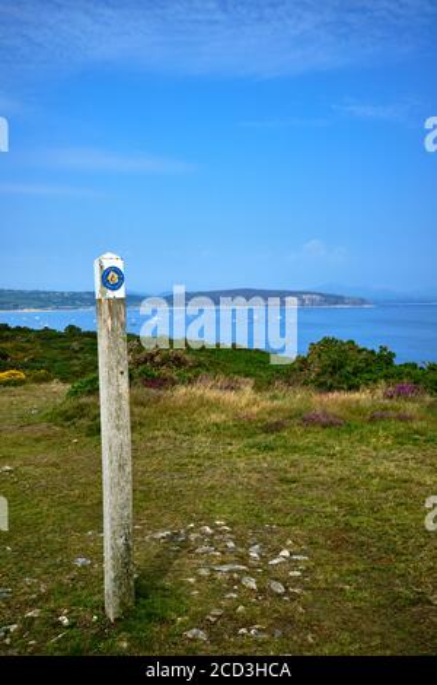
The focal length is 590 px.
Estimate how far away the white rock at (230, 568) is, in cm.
669.9
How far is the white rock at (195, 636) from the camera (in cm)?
525.8
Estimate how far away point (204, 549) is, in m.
7.303
